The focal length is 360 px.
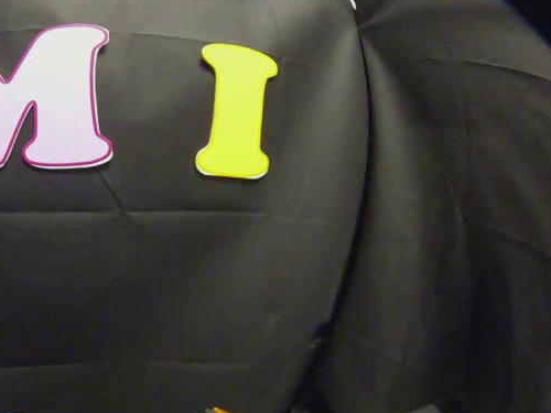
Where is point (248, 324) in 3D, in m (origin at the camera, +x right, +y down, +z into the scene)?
(-0.046, 0.270, 0.699)

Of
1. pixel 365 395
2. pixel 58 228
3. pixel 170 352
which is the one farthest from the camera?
pixel 365 395

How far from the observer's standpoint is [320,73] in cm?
75.1

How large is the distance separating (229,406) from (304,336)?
254mm

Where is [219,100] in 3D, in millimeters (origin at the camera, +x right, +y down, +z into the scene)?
(-82, -220, 633)

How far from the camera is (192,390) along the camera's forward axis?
2.131 feet

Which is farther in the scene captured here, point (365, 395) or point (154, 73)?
point (365, 395)

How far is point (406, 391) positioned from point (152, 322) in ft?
1.87

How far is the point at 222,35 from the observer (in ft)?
2.08

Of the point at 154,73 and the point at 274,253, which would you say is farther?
the point at 274,253

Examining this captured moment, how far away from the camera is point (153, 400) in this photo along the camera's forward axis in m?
0.61

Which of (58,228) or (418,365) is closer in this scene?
(58,228)

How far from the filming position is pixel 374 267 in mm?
769

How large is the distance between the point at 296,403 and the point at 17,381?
0.69 m

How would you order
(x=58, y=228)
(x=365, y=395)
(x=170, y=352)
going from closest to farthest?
(x=58, y=228), (x=170, y=352), (x=365, y=395)

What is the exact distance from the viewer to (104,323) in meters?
0.55

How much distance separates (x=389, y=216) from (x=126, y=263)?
0.55 m

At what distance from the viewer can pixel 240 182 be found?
66.2 centimetres

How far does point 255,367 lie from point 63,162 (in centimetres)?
61.5

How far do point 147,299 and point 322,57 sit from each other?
700mm

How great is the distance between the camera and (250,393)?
0.73 meters

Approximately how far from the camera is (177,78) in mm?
591

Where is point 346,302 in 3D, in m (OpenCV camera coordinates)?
(0.175, 0.233, 0.800)
